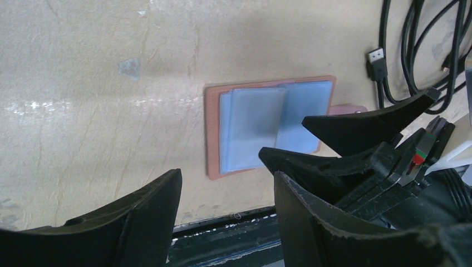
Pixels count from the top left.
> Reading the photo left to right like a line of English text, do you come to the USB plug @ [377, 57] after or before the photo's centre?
After.
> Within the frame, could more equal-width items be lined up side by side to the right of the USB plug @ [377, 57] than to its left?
No.
